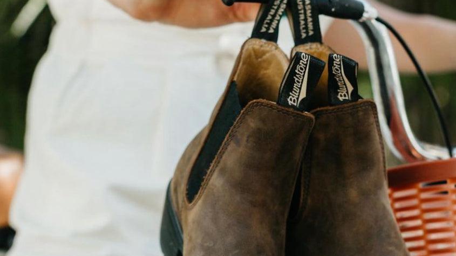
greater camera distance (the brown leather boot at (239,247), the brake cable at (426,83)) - The brake cable.
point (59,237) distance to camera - 98.6 centimetres.
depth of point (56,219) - 99.7 centimetres.
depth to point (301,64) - 75.5 centimetres.
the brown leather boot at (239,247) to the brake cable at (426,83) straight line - 23.9 centimetres.
